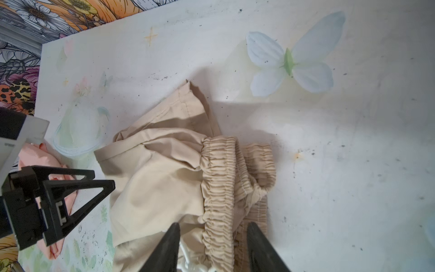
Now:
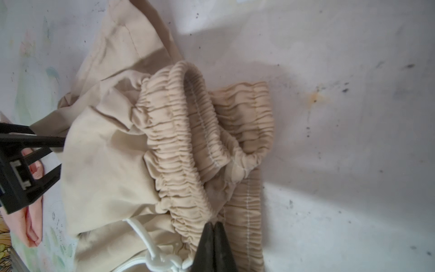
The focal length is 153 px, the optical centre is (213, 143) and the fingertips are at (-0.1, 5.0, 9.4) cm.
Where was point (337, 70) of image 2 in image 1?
[308, 142]
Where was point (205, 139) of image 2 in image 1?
[239, 177]
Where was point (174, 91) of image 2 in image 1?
[230, 152]
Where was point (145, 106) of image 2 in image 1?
[209, 156]
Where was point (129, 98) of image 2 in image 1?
[196, 150]
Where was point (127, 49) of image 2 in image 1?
[183, 114]
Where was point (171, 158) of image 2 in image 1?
[219, 187]
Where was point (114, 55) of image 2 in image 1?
[171, 115]
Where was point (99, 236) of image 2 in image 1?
[139, 244]
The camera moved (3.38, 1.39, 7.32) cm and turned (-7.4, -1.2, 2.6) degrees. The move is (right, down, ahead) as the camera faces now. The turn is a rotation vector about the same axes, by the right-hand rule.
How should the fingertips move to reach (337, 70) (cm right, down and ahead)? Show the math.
In image 1: (308, 142)
Lens distortion: small
Without the rotation = (308, 142) rotated by (7.4, 1.2, -2.6) degrees = (313, 117)
Parallax in y = 117 - 70 = 47 px
Pixels from centre = 117 - 143 = -26 px
Depth = (focal length · move down - pixels from centre · move ahead) / parallax = (153 · 1.39 - (-26) · 7.32) / 47 = (212.67 - (-190.32)) / 47 = 402.99 / 47 = 8.6 cm
Right of the camera ≈ 7.0 cm
Down from the camera ≈ -3.8 cm
From the fingertips = (right, down, depth) - fingertips = (7.0, -3.8, 8.6) - (-0.1, 5.0, 9.4) = (7.1, -8.8, -0.8) cm
If I closed now, would that point be between the fingertips? no
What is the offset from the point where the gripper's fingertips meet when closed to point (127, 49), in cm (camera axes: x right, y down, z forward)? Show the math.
In image 1: (183, 114)
Lens distortion: small
Without the rotation = (183, 114) rotated by (7.4, 1.2, -2.6) degrees = (184, 94)
Parallax in x = 184 - 127 = 57 px
Pixels from centre = 184 - 213 = -29 px
Depth = (focal length · move right - pixels from centre · move ahead) / parallax = (153 · 3.38 - (-29) · 7.32) / 57 = (517.14 - (-212.28)) / 57 = 729.42 / 57 = 12.8 cm
Right of the camera ≈ -7.2 cm
Down from the camera ≈ -7.4 cm
From the fingertips = (right, down, depth) - fingertips = (-7.2, -7.4, 12.8) - (-0.1, 5.0, 9.4) = (-7.1, -12.4, 3.4) cm
If I closed now, would that point be between the fingertips? no
